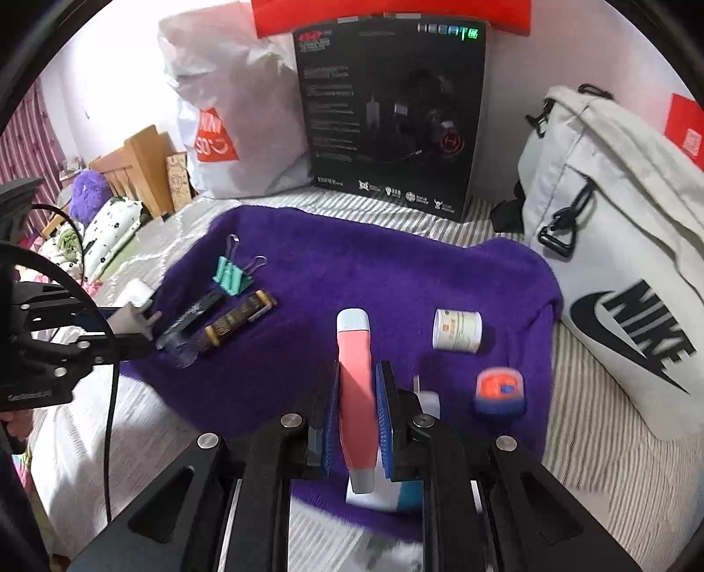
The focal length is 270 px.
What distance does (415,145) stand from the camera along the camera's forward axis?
0.253 meters

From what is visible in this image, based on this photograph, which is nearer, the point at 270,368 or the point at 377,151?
the point at 270,368

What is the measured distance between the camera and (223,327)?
20.6cm

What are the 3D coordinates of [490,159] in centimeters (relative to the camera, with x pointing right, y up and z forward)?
(17.6, 18.6, 29.4)

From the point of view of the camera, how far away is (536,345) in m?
0.165

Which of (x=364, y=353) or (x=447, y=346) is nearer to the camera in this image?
(x=364, y=353)

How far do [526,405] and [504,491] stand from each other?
116 millimetres

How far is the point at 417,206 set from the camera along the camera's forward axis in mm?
313

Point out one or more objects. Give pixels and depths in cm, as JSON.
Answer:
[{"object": "pink tube", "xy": [357, 396], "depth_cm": 11.3}, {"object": "purple towel", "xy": [352, 264], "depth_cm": 25.0}]

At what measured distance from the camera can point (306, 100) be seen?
0.262 meters

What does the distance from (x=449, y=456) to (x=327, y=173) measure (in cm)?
35.6

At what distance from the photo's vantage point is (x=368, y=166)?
302mm

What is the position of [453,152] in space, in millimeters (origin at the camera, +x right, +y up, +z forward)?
(99, 152, 238)

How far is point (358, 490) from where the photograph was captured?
94 mm

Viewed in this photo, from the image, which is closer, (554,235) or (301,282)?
(554,235)

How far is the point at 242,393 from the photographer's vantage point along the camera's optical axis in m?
0.179

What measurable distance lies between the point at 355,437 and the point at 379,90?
0.982 feet

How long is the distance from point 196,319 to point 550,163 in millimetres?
332
